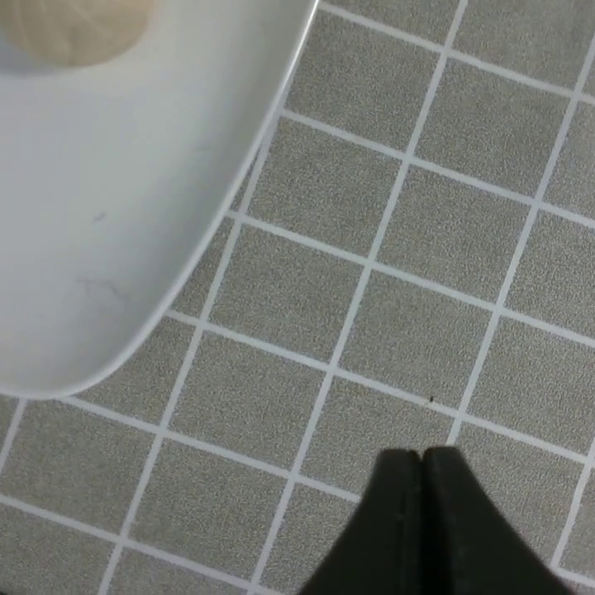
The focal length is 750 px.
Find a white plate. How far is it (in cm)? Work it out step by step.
Position in the image: (42, 180)
Endpoints: (78, 69), (78, 390)
Apparent span = 390 - 69 = 321 px
Actual span ≈ 11.0 cm
Distance from the camera = focal length · actual span / apparent span = 750 · 11.0 / 321 = 25.7 cm
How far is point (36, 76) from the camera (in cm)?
25.7
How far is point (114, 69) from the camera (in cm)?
25.9
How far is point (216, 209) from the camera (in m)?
0.249
